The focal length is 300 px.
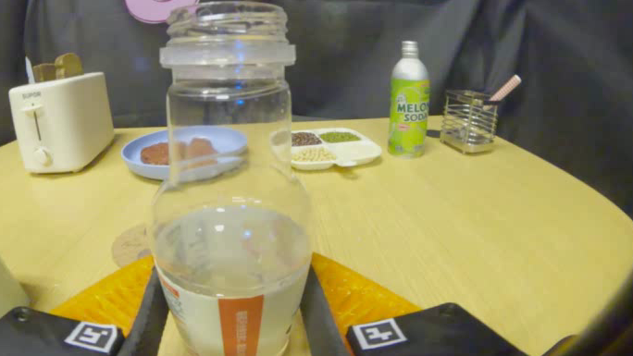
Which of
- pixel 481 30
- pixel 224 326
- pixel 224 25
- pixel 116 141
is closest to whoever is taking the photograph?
pixel 224 25

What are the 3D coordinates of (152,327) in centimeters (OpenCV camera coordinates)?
(-5.3, 6.5, 8.5)

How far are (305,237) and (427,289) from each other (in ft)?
0.522

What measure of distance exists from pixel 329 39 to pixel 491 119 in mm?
465

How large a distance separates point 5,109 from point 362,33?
1074 mm

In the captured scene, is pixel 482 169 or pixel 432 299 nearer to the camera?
pixel 432 299

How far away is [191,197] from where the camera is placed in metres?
0.087

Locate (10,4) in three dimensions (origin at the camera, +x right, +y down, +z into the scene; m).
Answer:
(-0.909, -0.596, 0.402)

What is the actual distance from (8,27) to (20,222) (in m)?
0.852

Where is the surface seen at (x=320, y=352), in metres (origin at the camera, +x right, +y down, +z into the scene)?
(0.006, 0.070, 0.090)

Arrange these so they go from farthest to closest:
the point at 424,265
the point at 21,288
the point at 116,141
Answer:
the point at 116,141, the point at 424,265, the point at 21,288

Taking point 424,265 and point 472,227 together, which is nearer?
point 424,265

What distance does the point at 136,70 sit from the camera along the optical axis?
68.4 cm

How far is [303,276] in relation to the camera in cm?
10.8

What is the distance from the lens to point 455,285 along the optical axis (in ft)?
0.693

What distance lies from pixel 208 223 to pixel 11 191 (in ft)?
1.434

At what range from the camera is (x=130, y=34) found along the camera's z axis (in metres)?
0.634

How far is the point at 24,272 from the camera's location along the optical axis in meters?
0.161

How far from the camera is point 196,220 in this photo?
0.283 ft

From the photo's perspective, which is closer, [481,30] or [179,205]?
[179,205]

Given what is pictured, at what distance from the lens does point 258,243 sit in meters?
0.091

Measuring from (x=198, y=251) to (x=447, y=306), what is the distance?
0.087m

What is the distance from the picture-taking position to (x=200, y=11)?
0.068 m
